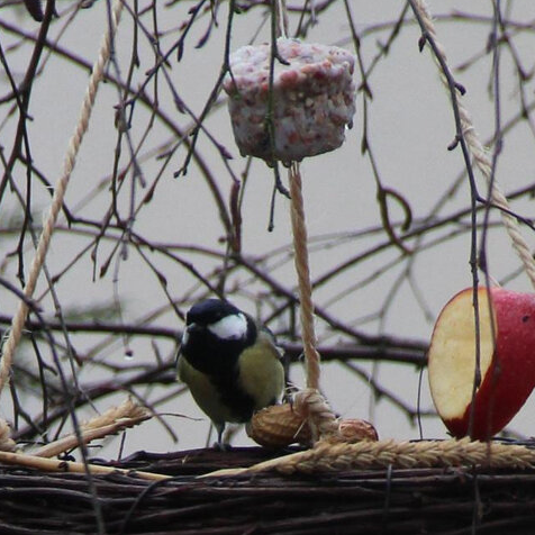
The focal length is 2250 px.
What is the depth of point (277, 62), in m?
1.045
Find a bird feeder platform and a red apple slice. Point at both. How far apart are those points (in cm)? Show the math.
Bird feeder platform: pixel (311, 510), depth ≈ 92.7 cm
Red apple slice: pixel (498, 359), depth ≈ 95.0 cm
Offset across the image ≈ 10.1 cm
Depth offset = 95.0 - 92.7 = 2.3 cm
Straight-line distance = sqrt(offset across the image^2 + depth offset^2) = sqrt(10.1^2 + 2.3^2) = 10.4 cm
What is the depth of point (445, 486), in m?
0.926
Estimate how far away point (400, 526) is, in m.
0.926
